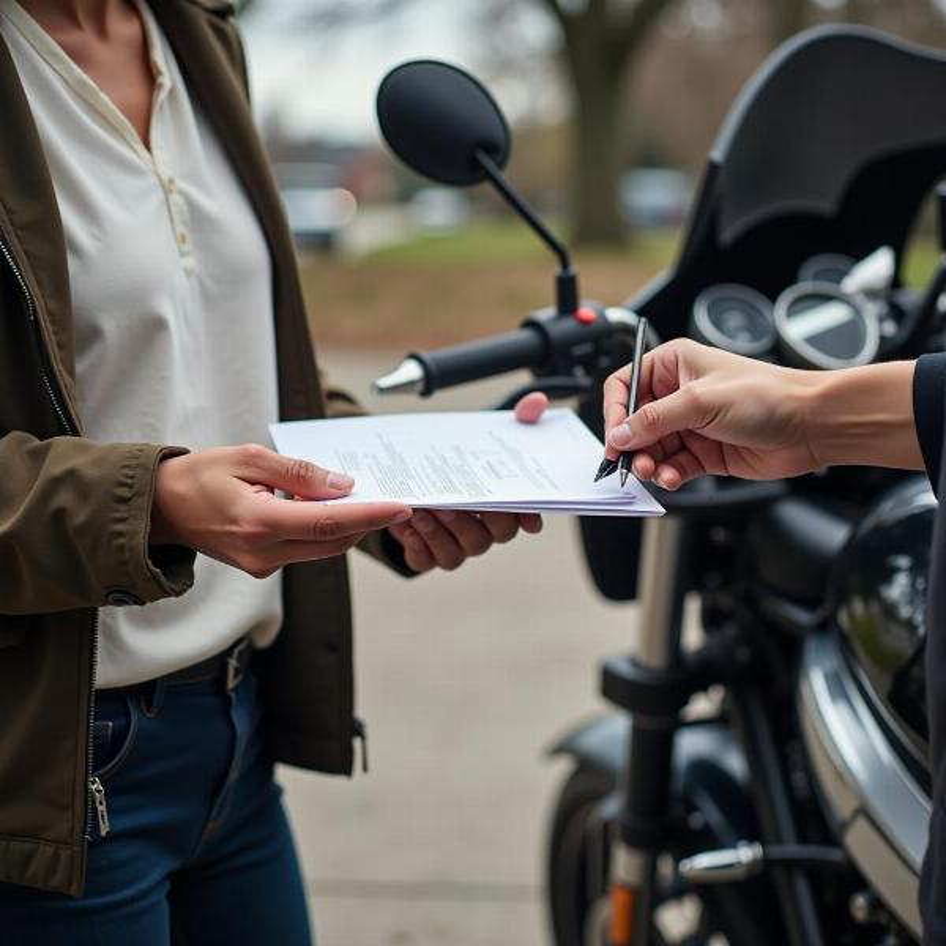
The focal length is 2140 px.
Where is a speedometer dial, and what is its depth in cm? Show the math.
Location: (825, 327)
Opposite edges: (774, 309), (878, 346)
Size in pixels = sqrt((878 - 774)**2 + (346 - 309)**2) = 110 px
Actual size ~ 9.7 cm
Distance = focal length * actual size / size in pixels = 2140 * 9.7 / 110 = 188.7 cm
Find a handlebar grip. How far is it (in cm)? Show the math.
Location: (483, 358)
Opposite edges: (424, 371), (546, 342)
Size in pixels = sqrt((546 - 424)**2 + (371 - 342)**2) = 125 px
Actual size ~ 10.3 cm
Distance = focal length * actual size / size in pixels = 2140 * 10.3 / 125 = 176.3 cm
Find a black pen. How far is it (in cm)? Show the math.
Location: (634, 393)
Opposite edges: (621, 487), (642, 316)
Size in pixels = sqrt((642 - 621)**2 + (487 - 316)**2) = 172 px
Actual size ~ 12.4 cm
Distance = focal length * actual size / size in pixels = 2140 * 12.4 / 172 = 154.3 cm
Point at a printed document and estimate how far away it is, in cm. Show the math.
Location: (469, 462)
Opposite edges: (273, 440), (658, 503)
Size in pixels = sqrt((658 - 273)**2 + (503 - 440)**2) = 390 px
Actual size ~ 28.7 cm
Distance = focal length * actual size / size in pixels = 2140 * 28.7 / 390 = 157.5 cm
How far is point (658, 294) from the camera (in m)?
1.920
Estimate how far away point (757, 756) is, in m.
1.976
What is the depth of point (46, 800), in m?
1.543
